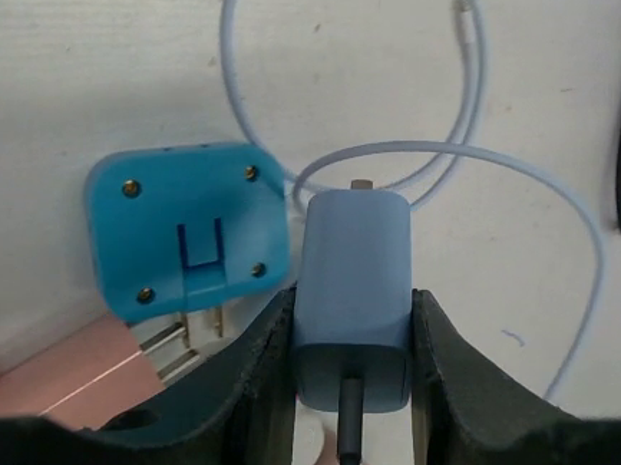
If the camera image were accidentally flipped horizontally twice, which side of the gripper would the teal adapter at 188,236 be on, left or right?
left
Which is nearer the right edge of the frame, the pink adapter at 66,379 or the teal adapter at 188,236?
the teal adapter
In this photo, which way should my eyes move to go from the pink adapter at 66,379 to the blue charger plug at 354,251, right or left?
right
If the robot must leave behind whichever item appears nearer the bottom of the photo, which of the pink adapter at 66,379 or the teal adapter at 188,236 does it take?
the teal adapter
Taking image rows numbered from the top, is the row of the pink adapter at 66,379 minus the row of the teal adapter at 188,236 positive or negative?
positive
